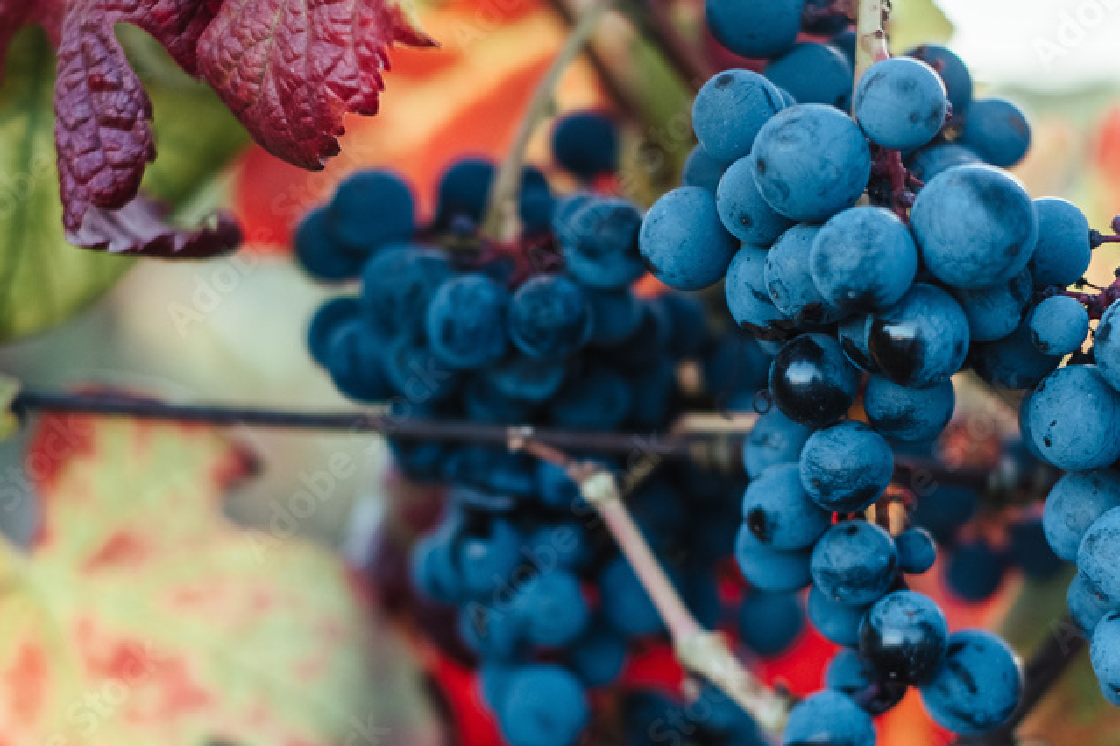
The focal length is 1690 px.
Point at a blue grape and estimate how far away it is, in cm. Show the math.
Location: (973, 226)
Opposite edges: (929, 181), (1019, 270)
Span in pixels = √((1019 - 929)² + (270 - 181)²) = 127 px
True span ≈ 1.5 cm
Distance = focal length × true span / span in pixels = 1690 × 1.5 / 127 = 20.0 cm
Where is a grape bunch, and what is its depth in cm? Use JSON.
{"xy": [526, 505], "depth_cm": 29.2}
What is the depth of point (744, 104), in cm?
21.5
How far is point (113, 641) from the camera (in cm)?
32.4
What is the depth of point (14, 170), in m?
0.278
